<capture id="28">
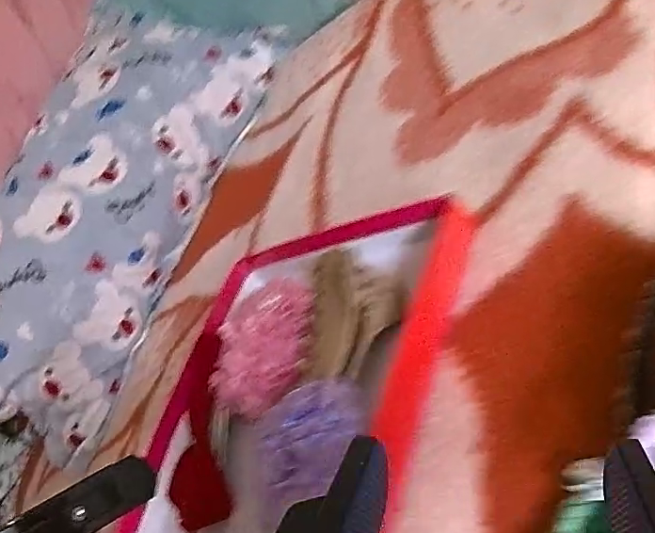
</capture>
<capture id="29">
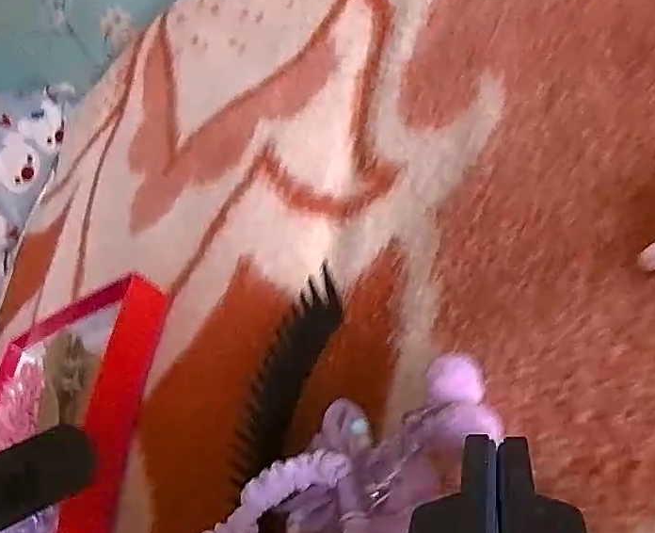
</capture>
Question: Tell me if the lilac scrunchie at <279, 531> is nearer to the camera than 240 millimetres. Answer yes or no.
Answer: yes

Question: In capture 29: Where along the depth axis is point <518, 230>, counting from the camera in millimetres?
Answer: ~182 millimetres

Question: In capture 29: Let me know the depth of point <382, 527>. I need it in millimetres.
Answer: ~137 millimetres

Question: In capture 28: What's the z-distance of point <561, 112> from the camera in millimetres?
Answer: ~328 millimetres

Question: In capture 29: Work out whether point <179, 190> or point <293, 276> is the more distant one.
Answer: point <179, 190>

